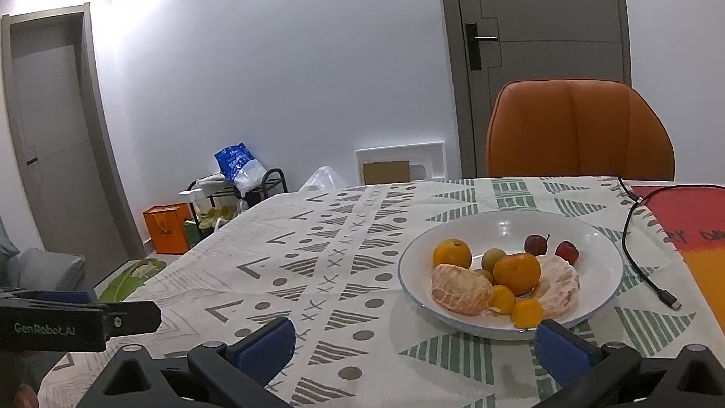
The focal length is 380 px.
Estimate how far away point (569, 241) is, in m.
0.38
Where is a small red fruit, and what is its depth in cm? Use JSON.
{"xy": [565, 250], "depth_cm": 36.0}
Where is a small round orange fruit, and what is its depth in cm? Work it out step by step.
Position in the image: (453, 252)
Opposite edges: (433, 252), (471, 254)
Span in pixels = √((471 − 433)² + (254 − 252)²) = 38 px
Physical span ≈ 3.8 cm
Depth = focal length × physical span ÷ span in pixels = 380 × 3.8 ÷ 38 = 38.0 cm
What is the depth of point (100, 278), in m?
2.11
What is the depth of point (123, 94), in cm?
207.5
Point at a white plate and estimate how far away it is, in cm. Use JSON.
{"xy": [504, 229], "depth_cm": 42.2}
